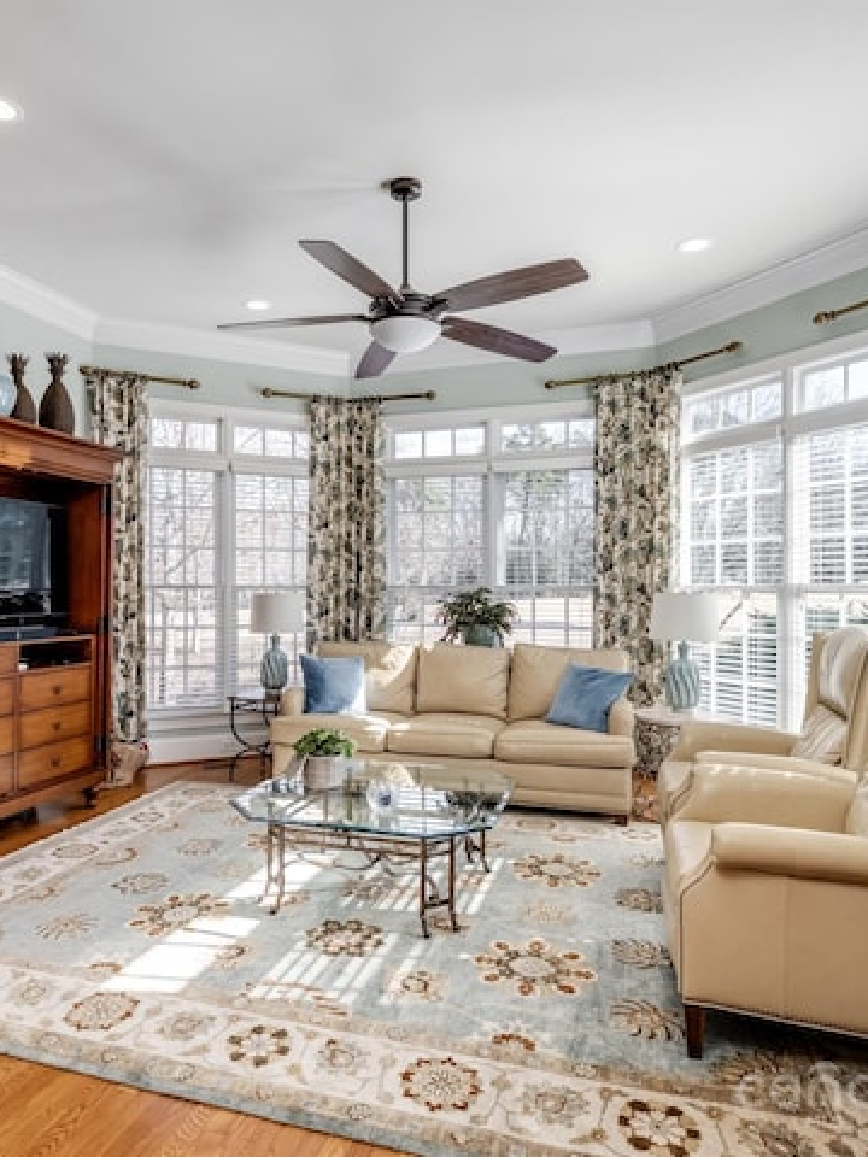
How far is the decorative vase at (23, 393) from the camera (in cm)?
433.2
